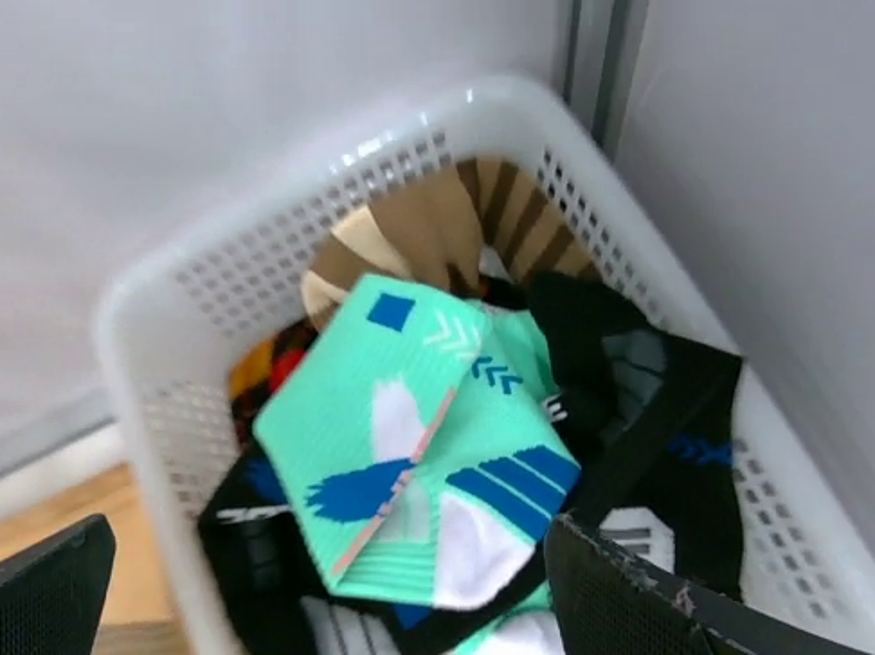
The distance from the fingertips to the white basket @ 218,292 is 27.7 cm.
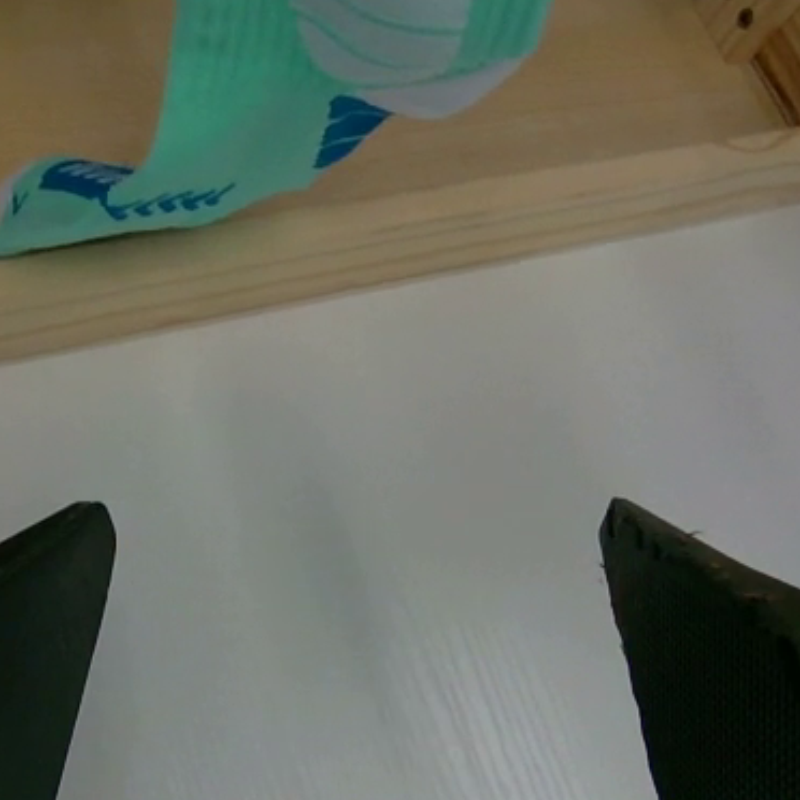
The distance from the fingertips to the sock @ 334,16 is 11.6 cm.
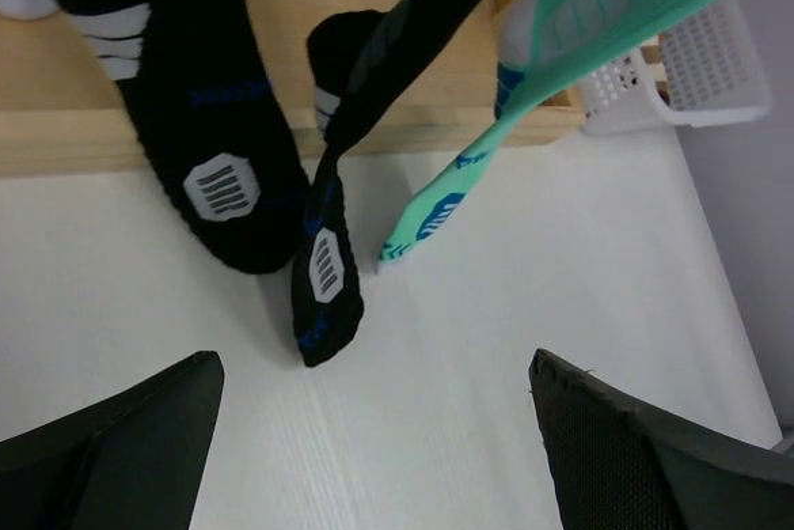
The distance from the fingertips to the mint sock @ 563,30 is 26.0 cm.
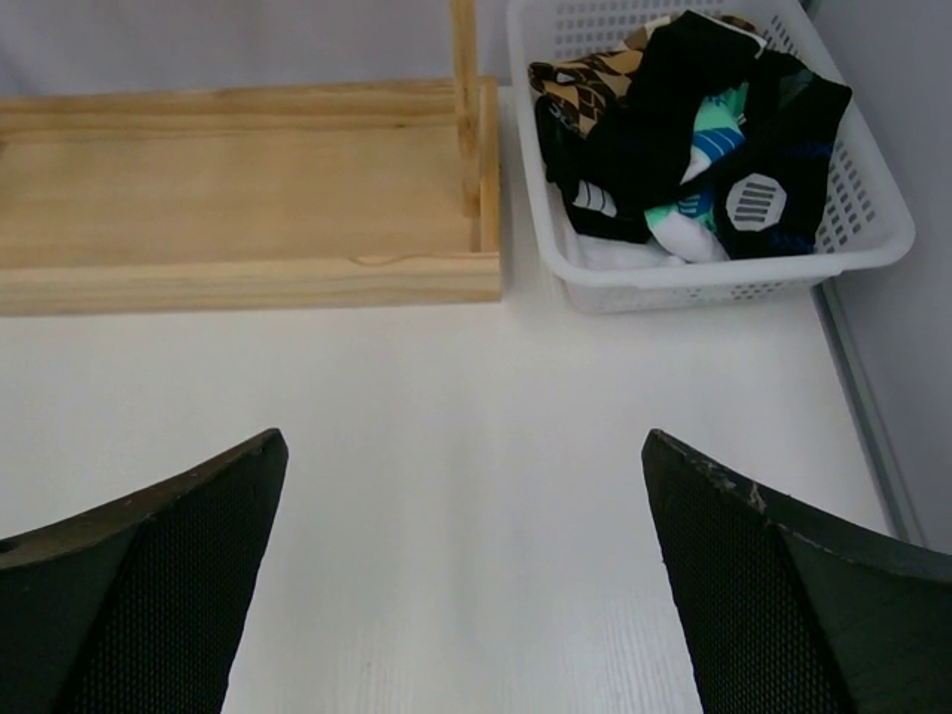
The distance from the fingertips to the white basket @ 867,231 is 42.3 cm.
